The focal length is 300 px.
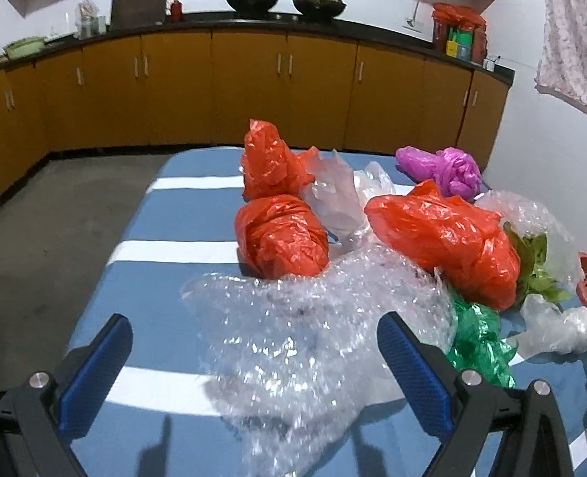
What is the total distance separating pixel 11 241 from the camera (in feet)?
2.808

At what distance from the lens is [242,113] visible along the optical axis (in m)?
1.499

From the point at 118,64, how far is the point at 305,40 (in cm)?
101.5

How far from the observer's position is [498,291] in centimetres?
18.7

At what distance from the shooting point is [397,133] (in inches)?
65.10

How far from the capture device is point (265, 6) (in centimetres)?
129.3

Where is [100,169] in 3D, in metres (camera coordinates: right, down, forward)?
(-1.099, -0.402, 1.405)

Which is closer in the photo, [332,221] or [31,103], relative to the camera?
[332,221]

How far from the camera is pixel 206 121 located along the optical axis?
149.6 cm

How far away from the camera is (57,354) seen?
22.73 inches

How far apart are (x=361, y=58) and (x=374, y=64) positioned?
0.261 feet

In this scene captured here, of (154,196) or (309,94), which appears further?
(309,94)

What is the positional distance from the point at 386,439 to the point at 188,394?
4.97 inches

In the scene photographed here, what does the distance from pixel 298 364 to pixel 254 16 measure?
1.825 meters

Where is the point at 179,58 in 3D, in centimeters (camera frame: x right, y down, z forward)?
(-56.4, -94.1, 124.7)

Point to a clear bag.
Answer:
(567, 330)

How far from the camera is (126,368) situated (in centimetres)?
15.9

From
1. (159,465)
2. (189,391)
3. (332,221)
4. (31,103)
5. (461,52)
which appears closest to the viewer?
(159,465)
